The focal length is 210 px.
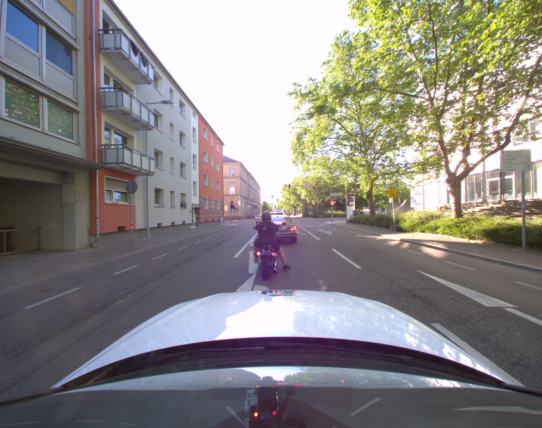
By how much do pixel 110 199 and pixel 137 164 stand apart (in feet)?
7.59

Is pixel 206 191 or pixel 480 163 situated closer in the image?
pixel 480 163

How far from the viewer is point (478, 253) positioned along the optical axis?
23.3ft

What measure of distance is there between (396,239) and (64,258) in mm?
15207

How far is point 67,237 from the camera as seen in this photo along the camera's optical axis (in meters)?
9.09

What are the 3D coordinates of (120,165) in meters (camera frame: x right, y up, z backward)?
(-7.32, 2.31, -10.16)

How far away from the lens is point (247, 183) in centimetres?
5981

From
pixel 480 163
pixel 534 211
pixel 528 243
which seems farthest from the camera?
pixel 534 211

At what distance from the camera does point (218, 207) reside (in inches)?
1184

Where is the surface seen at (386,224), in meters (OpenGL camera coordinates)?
(9.23, -0.83, -16.25)

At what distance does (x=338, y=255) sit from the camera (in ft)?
23.7

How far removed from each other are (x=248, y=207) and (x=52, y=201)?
51.4 meters

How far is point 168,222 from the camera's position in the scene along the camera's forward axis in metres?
16.1

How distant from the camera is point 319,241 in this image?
35.7 ft

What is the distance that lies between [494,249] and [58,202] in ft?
58.1

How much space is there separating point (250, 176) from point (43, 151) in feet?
193

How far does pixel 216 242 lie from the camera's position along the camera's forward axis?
1154cm

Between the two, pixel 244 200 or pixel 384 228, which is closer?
pixel 384 228

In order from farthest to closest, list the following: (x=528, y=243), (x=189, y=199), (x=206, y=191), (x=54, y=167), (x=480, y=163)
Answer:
(x=206, y=191) → (x=189, y=199) → (x=480, y=163) → (x=54, y=167) → (x=528, y=243)

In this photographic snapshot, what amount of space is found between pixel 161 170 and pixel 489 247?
61.0 ft

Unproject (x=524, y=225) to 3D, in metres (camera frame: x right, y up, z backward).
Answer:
(9.83, -0.43, -7.79)

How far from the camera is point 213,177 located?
2717 centimetres
